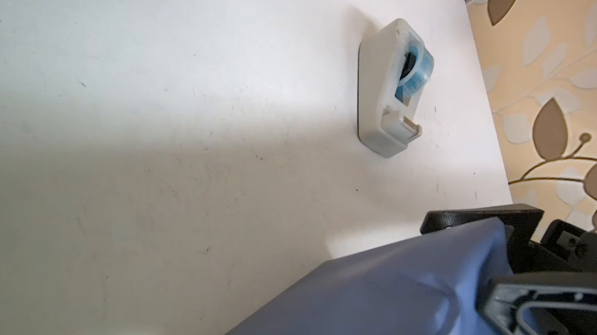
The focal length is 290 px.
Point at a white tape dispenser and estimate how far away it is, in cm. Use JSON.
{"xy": [372, 90], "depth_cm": 28.0}
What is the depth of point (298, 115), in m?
0.234
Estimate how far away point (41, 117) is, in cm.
13.2
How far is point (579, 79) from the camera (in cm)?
53.7
